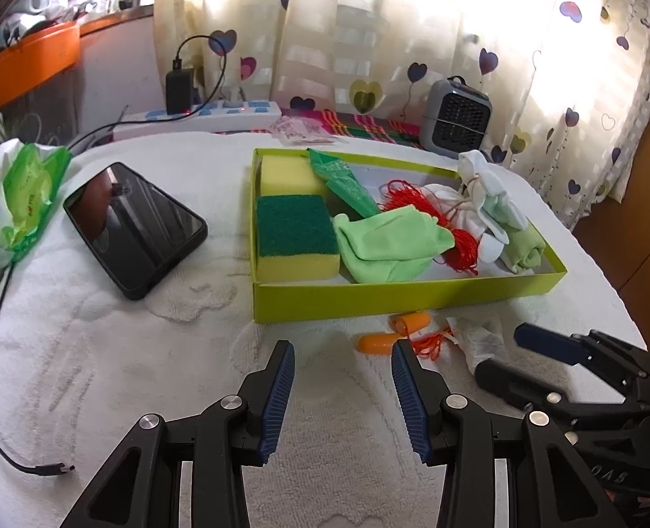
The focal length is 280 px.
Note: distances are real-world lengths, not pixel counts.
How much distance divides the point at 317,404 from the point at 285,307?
0.052 metres

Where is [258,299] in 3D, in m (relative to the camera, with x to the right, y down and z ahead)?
(-0.032, 0.017, 0.135)

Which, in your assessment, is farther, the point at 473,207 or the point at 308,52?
the point at 308,52

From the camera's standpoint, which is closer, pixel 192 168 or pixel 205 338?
pixel 205 338

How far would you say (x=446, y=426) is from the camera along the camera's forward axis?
0.067 meters

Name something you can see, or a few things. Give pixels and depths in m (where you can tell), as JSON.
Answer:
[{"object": "lime-green box", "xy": [388, 299], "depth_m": 0.157}, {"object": "black phone", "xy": [134, 227], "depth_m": 0.171}, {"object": "clear wrapper", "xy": [478, 341]}, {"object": "green cloth", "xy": [388, 246], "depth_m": 0.174}, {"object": "cord", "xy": [432, 345]}, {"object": "small grey heater", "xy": [457, 117], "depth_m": 0.376}]

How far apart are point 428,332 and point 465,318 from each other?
36mm

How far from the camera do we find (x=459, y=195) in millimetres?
233

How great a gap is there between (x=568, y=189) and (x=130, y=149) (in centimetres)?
108.3

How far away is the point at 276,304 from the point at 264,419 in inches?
2.91

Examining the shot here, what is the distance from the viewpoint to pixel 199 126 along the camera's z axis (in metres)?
0.331

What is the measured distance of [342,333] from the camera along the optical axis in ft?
0.533

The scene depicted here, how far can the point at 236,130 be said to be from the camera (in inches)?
13.92

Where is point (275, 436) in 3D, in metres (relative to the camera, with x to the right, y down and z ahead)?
(-0.016, 0.053, 0.075)

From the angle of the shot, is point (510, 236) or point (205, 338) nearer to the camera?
point (205, 338)

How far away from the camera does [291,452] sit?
111mm

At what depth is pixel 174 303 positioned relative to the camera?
15.3cm

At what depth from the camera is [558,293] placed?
229mm
